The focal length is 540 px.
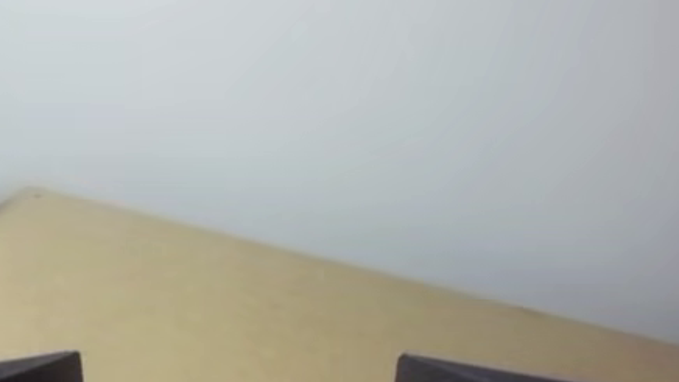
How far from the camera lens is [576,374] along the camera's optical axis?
1.584ft

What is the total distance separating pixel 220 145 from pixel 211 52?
0.387 feet

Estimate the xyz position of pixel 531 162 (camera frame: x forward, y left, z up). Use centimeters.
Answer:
(69.5, -26.2, 4.0)

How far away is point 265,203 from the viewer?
0.680 m

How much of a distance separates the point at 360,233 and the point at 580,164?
0.326 meters

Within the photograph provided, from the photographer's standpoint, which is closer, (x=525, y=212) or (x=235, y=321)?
(x=235, y=321)

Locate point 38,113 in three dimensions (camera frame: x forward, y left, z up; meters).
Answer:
(0.626, 0.393, 0.111)

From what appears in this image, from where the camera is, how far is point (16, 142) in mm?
632

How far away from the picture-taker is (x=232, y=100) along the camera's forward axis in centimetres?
64.7

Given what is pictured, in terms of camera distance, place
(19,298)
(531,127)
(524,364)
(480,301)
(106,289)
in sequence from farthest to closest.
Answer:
(531,127)
(480,301)
(524,364)
(106,289)
(19,298)

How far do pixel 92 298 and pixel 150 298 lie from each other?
1.81 inches

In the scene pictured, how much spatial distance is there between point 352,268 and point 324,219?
0.131 meters

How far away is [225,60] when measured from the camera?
635 mm

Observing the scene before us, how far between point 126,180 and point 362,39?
34.9 centimetres

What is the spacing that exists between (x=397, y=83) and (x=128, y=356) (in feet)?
1.545

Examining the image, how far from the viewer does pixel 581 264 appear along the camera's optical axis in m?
0.739

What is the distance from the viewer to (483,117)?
2.218 ft

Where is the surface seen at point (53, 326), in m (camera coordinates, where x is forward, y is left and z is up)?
(0.306, 0.184, -0.088)

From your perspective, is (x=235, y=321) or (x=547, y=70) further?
(x=547, y=70)

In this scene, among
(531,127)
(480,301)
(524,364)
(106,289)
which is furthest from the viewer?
(531,127)

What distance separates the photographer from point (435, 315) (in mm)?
522

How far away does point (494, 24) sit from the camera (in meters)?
0.648

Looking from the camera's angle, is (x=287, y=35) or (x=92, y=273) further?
(x=287, y=35)
